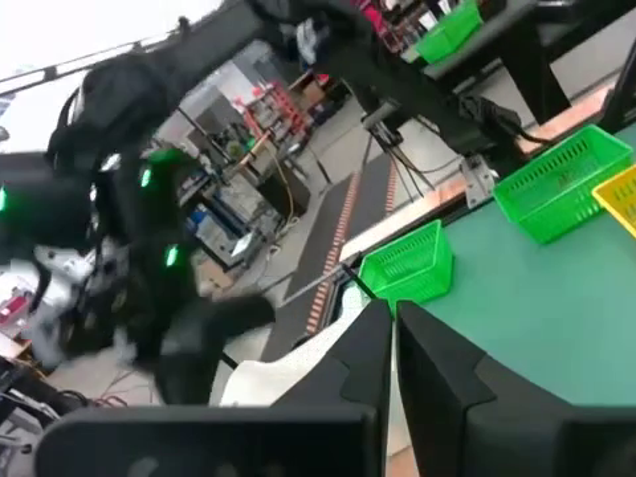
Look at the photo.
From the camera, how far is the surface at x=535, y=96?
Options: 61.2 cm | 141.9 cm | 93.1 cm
93.1 cm
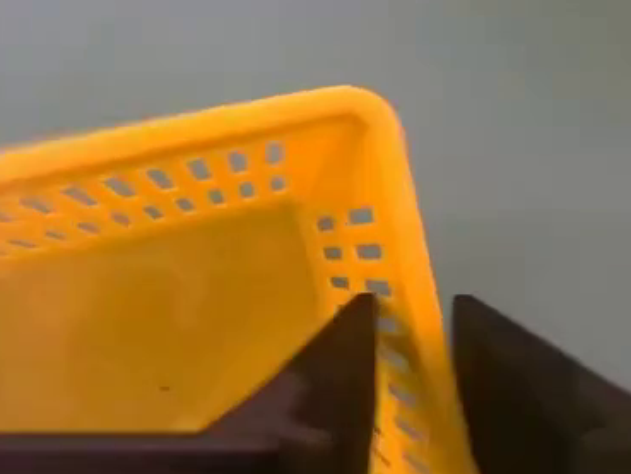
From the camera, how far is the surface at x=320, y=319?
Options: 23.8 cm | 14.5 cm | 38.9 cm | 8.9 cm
14.5 cm
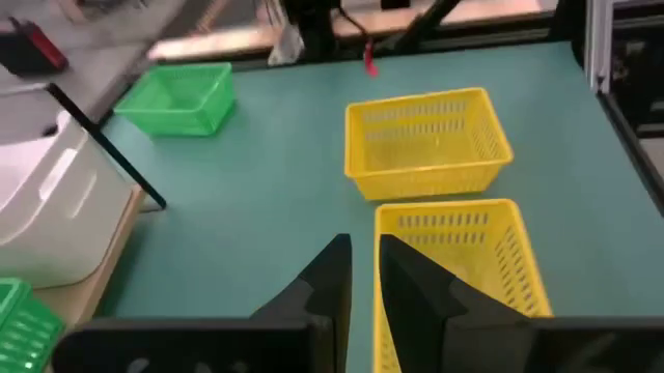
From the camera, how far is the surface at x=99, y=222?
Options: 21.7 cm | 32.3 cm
32.3 cm
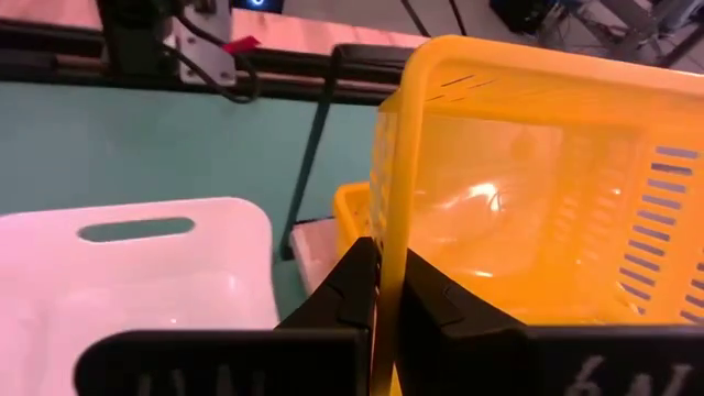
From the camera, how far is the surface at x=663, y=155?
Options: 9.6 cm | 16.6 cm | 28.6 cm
16.6 cm
